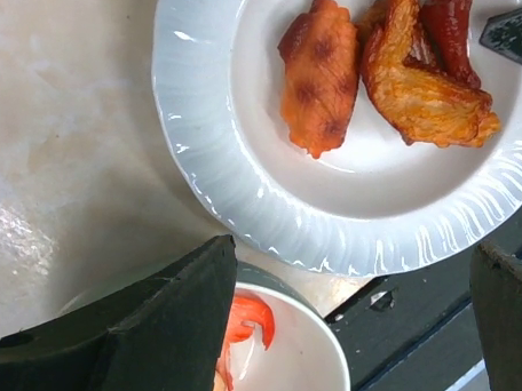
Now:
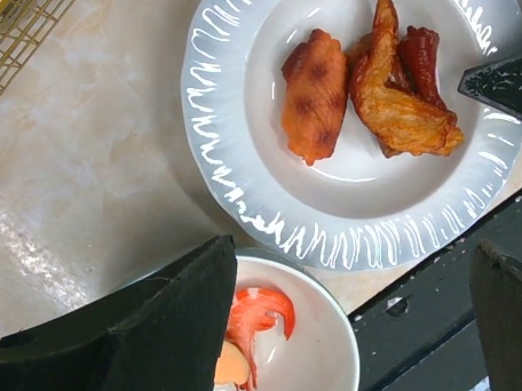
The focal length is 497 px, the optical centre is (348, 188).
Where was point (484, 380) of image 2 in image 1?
[479, 370]
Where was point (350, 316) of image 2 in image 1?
[330, 316]
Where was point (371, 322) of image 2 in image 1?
[354, 321]
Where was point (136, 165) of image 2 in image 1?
[62, 172]
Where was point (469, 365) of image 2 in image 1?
[460, 353]
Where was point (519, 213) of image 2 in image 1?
hidden
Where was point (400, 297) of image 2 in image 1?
[384, 292]
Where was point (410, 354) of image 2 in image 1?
[397, 349]
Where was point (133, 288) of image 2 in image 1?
on the gripper
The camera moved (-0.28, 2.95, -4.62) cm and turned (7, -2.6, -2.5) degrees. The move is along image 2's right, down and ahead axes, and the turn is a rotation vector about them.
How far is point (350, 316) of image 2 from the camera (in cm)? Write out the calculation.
Match in image 1: (330, 316)
Lens distortion: small
With the camera's turn undone = (330, 316) rotated by (-7, 2.6, 2.5) degrees = (345, 383)
Disparity in y = 383 − 316 = 67 px
Pixels from centre = 383 − 188 = 195 px
Depth = (focal length × move down − pixels from centre × move ahead) / disparity = (497 × 2.95 − 195 × (-4.62)) / 67 = (1466.15 − (-900.9)) / 67 = 2367.05 / 67 = 35.3 cm
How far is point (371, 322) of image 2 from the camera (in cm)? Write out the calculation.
Match in image 1: (354, 321)
Lens distortion: small
With the camera's turn undone = (354, 321) rotated by (-7, 2.6, 2.5) degrees = (370, 389)
Disparity in y = 389 − 322 = 67 px
Pixels from centre = 389 − 188 = 201 px
Depth = (focal length × move down − pixels from centre × move ahead) / disparity = (497 × 2.95 − 201 × (-4.62)) / 67 = (1466.15 − (-928.62)) / 67 = 2394.77 / 67 = 35.7 cm
